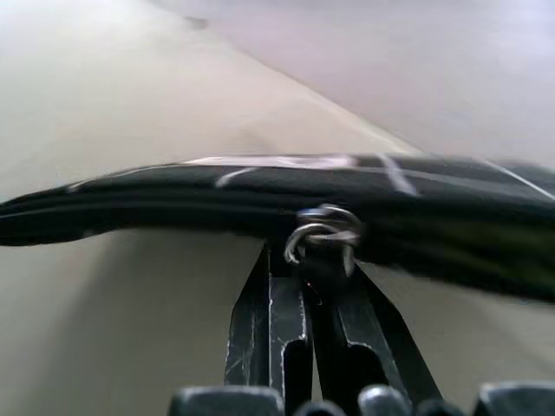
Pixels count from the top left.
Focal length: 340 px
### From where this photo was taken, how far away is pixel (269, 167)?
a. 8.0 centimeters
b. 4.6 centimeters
a

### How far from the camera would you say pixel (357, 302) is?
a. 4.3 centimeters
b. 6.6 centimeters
b

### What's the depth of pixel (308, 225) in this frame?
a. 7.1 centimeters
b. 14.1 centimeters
a

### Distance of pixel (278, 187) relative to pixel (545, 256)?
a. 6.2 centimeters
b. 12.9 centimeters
a

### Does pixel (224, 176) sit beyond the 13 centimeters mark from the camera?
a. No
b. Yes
a

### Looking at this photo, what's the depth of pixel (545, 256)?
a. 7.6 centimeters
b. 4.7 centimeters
a

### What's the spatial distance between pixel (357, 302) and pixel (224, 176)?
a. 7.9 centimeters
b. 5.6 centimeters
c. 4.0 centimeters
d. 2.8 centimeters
c

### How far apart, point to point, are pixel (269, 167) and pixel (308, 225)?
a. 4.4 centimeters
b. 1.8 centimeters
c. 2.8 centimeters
b

